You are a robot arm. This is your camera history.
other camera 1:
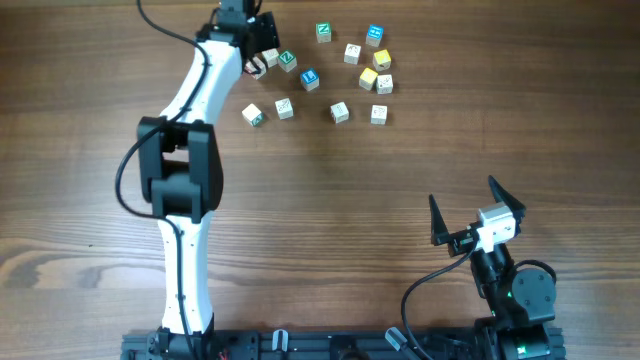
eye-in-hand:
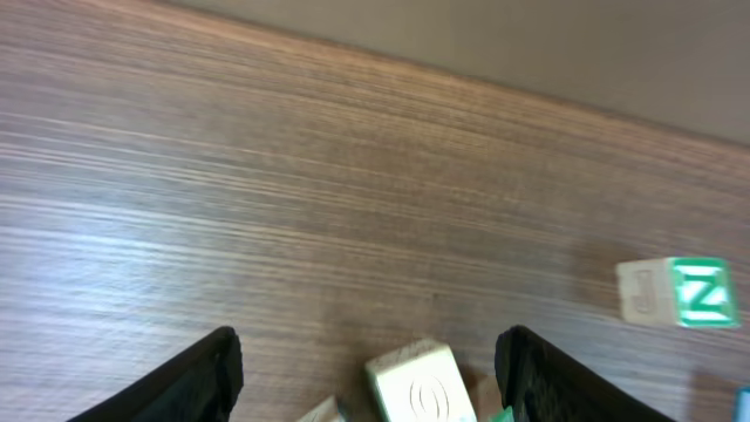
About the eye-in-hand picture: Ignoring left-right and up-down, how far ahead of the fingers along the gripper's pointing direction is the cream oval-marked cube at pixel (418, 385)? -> The cream oval-marked cube at pixel (418, 385) is 1.9 centimetres ahead.
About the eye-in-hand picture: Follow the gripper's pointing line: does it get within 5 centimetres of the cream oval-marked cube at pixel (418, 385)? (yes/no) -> yes
